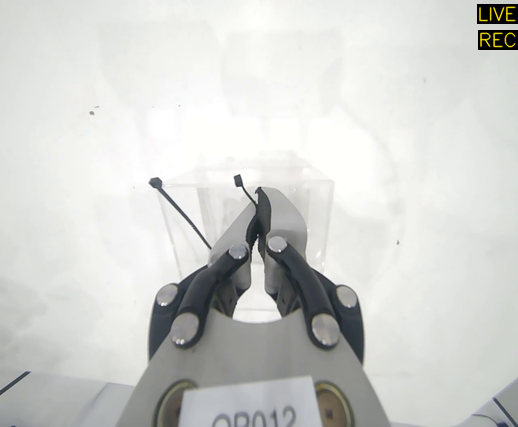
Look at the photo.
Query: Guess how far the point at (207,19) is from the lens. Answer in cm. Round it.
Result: 10 cm
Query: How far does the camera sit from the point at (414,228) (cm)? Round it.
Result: 13 cm
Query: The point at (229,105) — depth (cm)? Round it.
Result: 11 cm
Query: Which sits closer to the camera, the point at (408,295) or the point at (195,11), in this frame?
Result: the point at (195,11)
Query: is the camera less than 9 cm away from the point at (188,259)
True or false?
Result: false
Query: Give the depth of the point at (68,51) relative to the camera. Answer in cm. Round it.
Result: 10 cm
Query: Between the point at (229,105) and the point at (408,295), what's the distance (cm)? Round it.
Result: 21 cm
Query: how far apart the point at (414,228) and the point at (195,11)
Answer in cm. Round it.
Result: 19 cm
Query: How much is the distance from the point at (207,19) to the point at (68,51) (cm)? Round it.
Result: 9 cm
